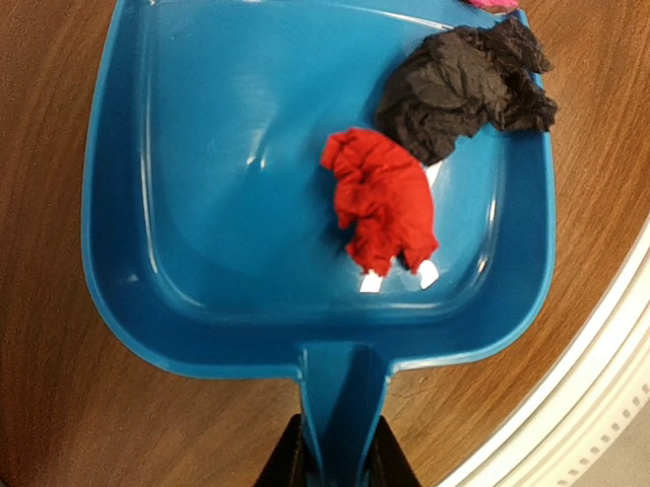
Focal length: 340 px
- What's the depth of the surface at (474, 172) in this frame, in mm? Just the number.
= 94
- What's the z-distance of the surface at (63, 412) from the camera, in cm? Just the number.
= 11.8
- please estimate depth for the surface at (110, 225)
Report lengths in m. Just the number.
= 0.068
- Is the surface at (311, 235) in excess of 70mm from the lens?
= Yes
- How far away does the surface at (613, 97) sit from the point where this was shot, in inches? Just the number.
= 4.1
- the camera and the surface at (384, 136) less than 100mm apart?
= Yes
